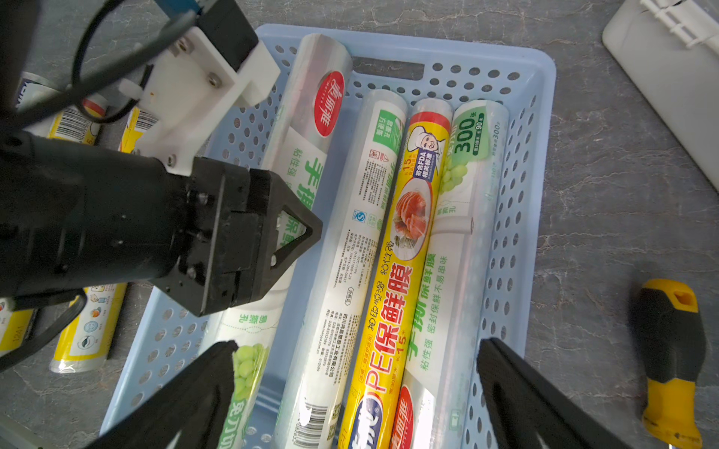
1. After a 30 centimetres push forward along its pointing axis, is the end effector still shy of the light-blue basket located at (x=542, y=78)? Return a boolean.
False
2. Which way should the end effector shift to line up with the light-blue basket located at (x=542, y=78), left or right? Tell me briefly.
Right, as far as I can tell.
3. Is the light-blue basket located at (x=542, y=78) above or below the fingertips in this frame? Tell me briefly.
In the frame, the light-blue basket located at (x=542, y=78) is above the fingertips.
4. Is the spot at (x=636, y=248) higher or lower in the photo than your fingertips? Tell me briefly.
The spot at (x=636, y=248) is higher in the photo.
